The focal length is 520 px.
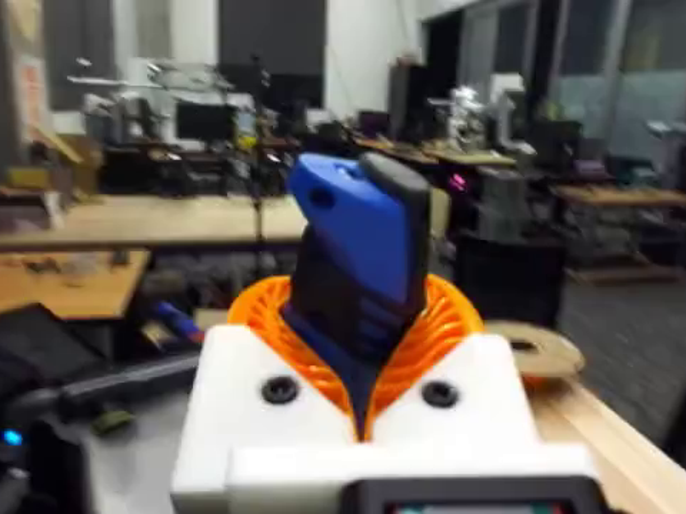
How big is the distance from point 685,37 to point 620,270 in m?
2.227

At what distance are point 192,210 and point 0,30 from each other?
1115 millimetres

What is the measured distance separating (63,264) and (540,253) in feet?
5.473

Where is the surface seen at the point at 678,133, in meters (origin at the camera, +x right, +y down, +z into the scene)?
(2.849, -1.054, 4.398)

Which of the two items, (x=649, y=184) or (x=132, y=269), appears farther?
(x=649, y=184)

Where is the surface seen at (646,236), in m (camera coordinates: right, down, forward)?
(2.469, -0.169, 4.224)

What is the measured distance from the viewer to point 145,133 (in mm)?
4500

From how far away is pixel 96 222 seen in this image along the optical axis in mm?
2375

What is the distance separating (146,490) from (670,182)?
5.196m

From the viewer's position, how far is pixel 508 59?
18.189 ft

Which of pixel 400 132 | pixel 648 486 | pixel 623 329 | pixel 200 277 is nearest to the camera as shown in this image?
pixel 648 486

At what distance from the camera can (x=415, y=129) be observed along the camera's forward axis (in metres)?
5.610

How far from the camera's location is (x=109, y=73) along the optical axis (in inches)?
182.69

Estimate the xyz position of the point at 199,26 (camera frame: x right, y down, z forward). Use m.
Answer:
(-1.424, -2.291, 5.153)

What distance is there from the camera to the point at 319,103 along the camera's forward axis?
5.656m

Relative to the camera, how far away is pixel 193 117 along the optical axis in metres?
4.161

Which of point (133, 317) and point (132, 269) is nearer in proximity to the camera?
point (133, 317)

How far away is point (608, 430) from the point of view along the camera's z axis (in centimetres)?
80.6

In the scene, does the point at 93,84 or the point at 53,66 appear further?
the point at 93,84

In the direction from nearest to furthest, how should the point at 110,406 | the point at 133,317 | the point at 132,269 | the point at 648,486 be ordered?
the point at 110,406
the point at 648,486
the point at 133,317
the point at 132,269

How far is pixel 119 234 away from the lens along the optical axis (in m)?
2.173

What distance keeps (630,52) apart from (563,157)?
59.56 inches

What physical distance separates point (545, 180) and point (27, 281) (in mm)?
3942
